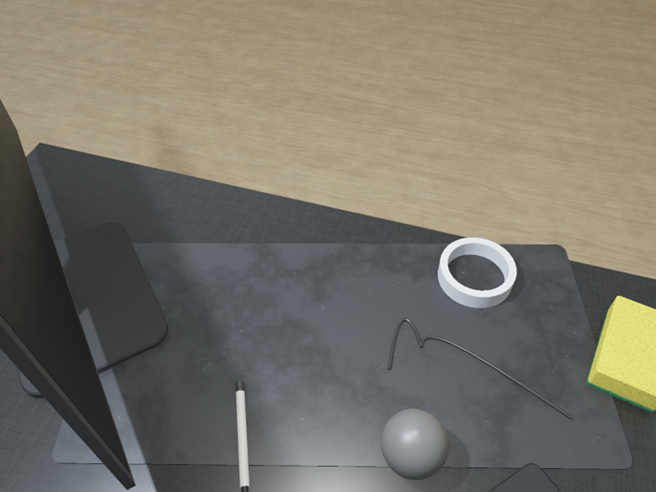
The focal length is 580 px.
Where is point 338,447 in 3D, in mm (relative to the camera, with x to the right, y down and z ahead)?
(11, 210, 605)

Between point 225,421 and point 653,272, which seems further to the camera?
point 653,272

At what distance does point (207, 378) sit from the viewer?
65.8cm

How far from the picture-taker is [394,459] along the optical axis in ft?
1.800

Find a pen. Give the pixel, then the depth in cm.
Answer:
(242, 436), 60.4 cm

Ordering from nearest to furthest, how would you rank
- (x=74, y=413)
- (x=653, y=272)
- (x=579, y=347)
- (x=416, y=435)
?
(x=74, y=413) → (x=416, y=435) → (x=579, y=347) → (x=653, y=272)

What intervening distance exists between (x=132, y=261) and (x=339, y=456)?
1.204 feet

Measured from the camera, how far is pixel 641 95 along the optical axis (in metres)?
2.124

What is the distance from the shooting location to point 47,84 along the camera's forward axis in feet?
7.301

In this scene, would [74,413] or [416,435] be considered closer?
[74,413]

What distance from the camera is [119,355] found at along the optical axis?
667mm

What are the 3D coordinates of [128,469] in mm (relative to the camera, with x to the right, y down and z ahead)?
(-174, 195, 505)

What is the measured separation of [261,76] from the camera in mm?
2236

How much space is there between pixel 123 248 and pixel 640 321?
64.1cm

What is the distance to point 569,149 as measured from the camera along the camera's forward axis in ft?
6.367

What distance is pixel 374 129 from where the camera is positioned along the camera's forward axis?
2024 millimetres

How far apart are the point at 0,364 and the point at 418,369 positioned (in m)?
0.485

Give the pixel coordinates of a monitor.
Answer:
[52,312]

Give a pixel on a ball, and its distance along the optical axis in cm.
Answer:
[415, 444], 54.1 cm

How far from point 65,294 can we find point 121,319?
0.119 m
